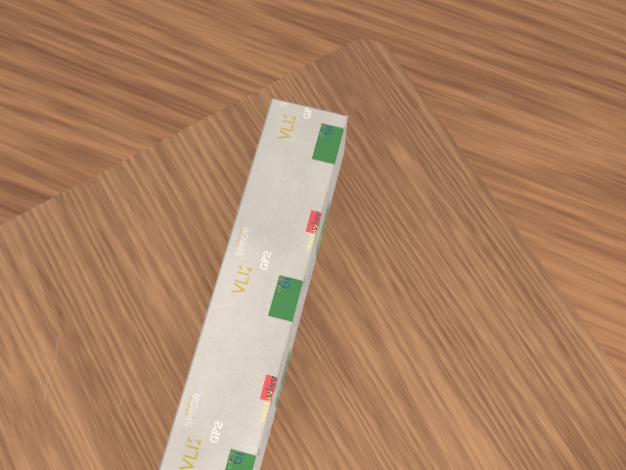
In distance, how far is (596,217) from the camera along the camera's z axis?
41.3 centimetres

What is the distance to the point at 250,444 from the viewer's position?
331 mm

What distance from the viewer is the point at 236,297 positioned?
0.351m

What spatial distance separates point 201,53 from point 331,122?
0.362ft

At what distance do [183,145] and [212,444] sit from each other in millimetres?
171

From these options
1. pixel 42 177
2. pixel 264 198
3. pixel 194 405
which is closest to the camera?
pixel 194 405

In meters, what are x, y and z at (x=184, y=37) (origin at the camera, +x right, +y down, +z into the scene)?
(-0.075, -0.115, 0.447)

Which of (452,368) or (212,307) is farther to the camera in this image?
(452,368)

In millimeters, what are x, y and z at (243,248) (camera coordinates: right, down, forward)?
(-33, 6, 358)

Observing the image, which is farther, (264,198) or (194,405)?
(264,198)

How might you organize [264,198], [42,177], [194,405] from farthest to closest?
[42,177], [264,198], [194,405]

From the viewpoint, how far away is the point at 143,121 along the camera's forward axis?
43.0 centimetres

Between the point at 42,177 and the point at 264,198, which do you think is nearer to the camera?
the point at 264,198

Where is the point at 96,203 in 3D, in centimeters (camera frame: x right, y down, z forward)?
(-11.7, -1.7, 41.4)

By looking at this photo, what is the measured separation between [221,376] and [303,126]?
0.127 metres

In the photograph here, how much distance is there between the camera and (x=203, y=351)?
1.125 ft

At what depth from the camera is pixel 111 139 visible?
1.401 feet

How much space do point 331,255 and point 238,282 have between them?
6.9cm

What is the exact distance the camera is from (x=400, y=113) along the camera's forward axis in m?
0.431

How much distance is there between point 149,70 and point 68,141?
61mm

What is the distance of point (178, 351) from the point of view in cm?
39.0

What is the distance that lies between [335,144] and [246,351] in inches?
4.27

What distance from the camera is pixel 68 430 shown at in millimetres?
377
